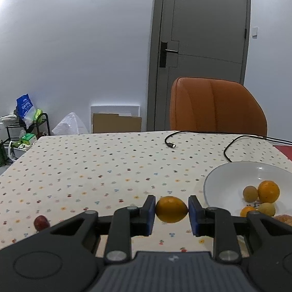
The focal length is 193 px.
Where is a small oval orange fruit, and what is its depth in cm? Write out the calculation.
Location: (171, 209)
Edges: (171, 195), (171, 223)
Apparent span = 223 - 195 = 28 px
Real span ≈ 2.0 cm
Distance = focal length · real span / apparent span = 193 · 2.0 / 28 = 13.8 cm
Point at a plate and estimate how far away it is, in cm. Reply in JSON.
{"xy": [226, 178], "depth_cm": 31.0}
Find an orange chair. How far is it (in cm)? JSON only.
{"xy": [216, 103], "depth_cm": 73.0}
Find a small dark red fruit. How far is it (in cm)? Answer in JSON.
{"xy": [41, 221], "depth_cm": 19.3}
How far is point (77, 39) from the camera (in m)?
1.295
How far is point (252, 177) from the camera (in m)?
0.328
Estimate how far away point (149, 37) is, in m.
1.390
